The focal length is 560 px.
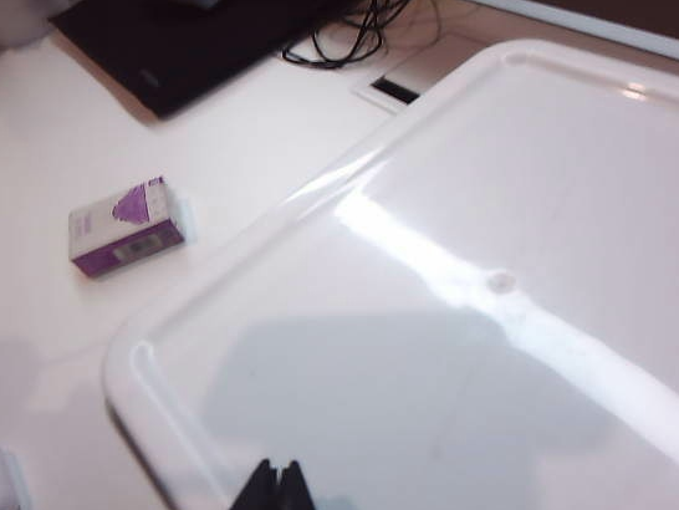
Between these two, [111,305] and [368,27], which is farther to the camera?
[368,27]

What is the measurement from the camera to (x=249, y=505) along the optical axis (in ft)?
0.278

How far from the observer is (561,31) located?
471 mm

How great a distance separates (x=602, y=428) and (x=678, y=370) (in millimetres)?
43

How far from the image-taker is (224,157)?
0.475 m

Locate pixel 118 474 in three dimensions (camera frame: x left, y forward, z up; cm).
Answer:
(11.8, 30.1, -11.7)

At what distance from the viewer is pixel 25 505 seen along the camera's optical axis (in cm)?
30.2

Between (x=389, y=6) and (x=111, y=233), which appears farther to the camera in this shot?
(x=389, y=6)

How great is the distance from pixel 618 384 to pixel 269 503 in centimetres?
19.3

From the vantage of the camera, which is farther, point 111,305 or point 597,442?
point 111,305

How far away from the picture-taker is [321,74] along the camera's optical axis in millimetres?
524

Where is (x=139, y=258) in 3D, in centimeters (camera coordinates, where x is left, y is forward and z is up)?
(14.5, 41.0, -0.2)

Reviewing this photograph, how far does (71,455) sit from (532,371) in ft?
0.827

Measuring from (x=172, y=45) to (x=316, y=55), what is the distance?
158 mm

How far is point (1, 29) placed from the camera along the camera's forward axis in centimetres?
75.3

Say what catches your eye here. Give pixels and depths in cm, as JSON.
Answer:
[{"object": "purple box", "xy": [131, 227], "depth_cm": 39.4}]

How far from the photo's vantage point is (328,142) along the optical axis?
45.2 centimetres

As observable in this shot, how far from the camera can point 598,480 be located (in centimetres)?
21.4
